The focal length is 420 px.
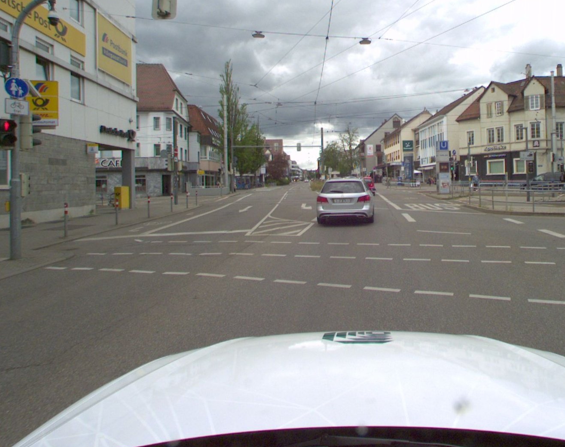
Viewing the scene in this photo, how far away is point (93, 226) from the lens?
51.9ft

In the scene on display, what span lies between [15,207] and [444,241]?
14.6 m

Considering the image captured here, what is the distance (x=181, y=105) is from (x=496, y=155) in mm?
40341

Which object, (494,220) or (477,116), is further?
(477,116)

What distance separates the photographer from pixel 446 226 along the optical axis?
1154 cm

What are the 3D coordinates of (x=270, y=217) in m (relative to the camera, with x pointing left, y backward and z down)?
(0.36, -16.89, -0.29)

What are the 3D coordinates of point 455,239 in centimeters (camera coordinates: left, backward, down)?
(-400, -919, 39)

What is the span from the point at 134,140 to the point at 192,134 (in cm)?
3483

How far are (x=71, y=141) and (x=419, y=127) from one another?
204ft

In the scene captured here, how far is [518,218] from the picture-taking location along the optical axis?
517 inches

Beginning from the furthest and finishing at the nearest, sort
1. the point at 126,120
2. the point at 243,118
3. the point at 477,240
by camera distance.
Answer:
1. the point at 243,118
2. the point at 126,120
3. the point at 477,240

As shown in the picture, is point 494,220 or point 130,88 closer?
point 494,220

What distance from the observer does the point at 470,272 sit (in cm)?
616

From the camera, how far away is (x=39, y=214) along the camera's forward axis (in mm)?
17554

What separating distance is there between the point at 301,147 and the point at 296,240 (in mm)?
44169

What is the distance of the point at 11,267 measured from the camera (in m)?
8.85

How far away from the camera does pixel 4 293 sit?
684 cm

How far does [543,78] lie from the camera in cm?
4264

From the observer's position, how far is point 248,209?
2214 cm

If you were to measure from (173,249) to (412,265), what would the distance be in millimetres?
5413

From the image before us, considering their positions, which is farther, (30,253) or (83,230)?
(83,230)

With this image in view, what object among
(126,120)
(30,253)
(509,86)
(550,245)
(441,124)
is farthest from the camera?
(441,124)

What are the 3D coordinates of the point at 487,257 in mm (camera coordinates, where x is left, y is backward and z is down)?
(-3714, -7165, 632)
